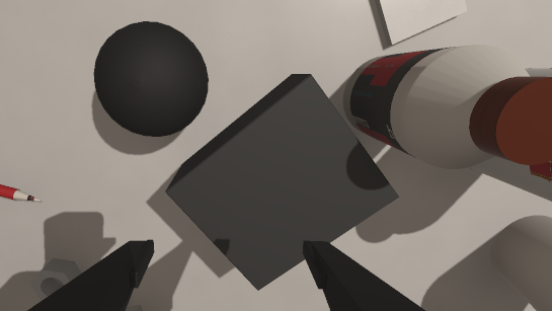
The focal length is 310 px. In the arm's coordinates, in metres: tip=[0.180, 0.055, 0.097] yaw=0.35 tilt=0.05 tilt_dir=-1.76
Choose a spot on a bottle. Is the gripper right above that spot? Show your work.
Bottle: at (455, 106)
Spot straight below the gripper: (232, 179)
Error right in the picture ≈ 0.090 m
Error up in the picture ≈ 0.045 m
Picture right, in the arm's axes = (cos(yaw), sin(yaw)) = (cos(0.35), sin(0.35)) = (0.939, 0.343)
Picture up, in the arm's axes = (-sin(yaw), cos(yaw)) = (-0.343, 0.939)
Move = error right × picture right + error up × picture up = 0.090 × (0.939, 0.343) + 0.045 × (-0.343, 0.939) = (0.069, 0.073) m
Target = tip + move = (0.180, 0.055) + (0.069, 0.073) = (0.249, 0.128) m
Distance to move = √(0.069² + 0.073²) = 0.100 m
Lined up (within 0.02 m)? 0.100 ≥ 0.02, so no
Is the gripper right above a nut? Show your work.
Nut: at (56, 270)
Spot straight below the gripper: (232, 179)
Error right in the picture ≈ -0.143 m
Error up in the picture ≈ -0.096 m
Picture right, in the arm's axes = (cos(yaw), sin(yaw)) = (cos(0.35), sin(0.35)) = (0.939, 0.343)
Picture up, in the arm's axes = (-sin(yaw), cos(yaw)) = (-0.343, 0.939)
Move = error right × picture right + error up × picture up = -0.143 × (0.939, 0.343) + (-0.096) × (-0.343, 0.939) = (-0.101, -0.139) m
Target = tip + move = (0.180, 0.055) + (-0.101, -0.139) = (0.079, -0.084) m
Distance to move = √((-0.101)² + (-0.139)²) = 0.172 m
Lined up (within 0.02 m)? 0.172 ≥ 0.02, so no
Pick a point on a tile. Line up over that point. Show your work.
Tile: at (415, 8)
Spot straight below the gripper: (232, 179)
Error right in the picture ≈ 0.117 m
Error up in the picture ≈ 0.098 m
Picture right, in the arm's axes = (cos(yaw), sin(yaw)) = (cos(0.35), sin(0.35)) = (0.939, 0.343)
Picture up, in the arm's axes = (-sin(yaw), cos(yaw)) = (-0.343, 0.939)
Move = error right × picture right + error up × picture up = 0.117 × (0.939, 0.343) + 0.098 × (-0.343, 0.939) = (0.076, 0.132) m
Target = tip + move = (0.180, 0.055) + (0.076, 0.132) = (0.256, 0.187) m
Distance to move = √(0.076² + 0.132²) = 0.152 m
Already lined up (within 0.02 m)? 0.152 ≥ 0.02, so no
